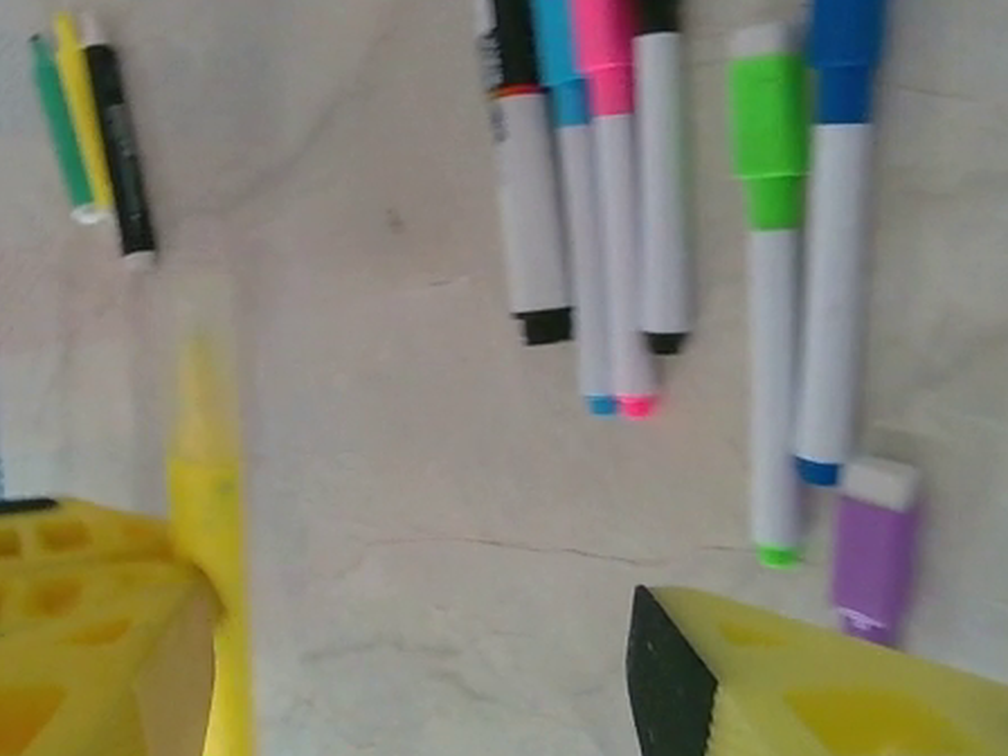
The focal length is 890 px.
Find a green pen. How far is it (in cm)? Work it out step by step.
Pixel: (766, 104)
Opposite edges: (764, 25), (792, 562)
Span in the image = sqrt((792 - 764)^2 + (562 - 25)^2) = 538 px
Physical span: about 11.3 cm
Distance from the camera = focal length * physical span / span in the image = 890 * 11.3 / 538 = 18.7 cm
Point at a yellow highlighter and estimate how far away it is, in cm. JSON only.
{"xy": [70, 59], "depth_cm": 44.9}
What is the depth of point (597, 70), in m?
0.207
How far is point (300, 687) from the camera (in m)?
0.367
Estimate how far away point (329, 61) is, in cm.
30.4
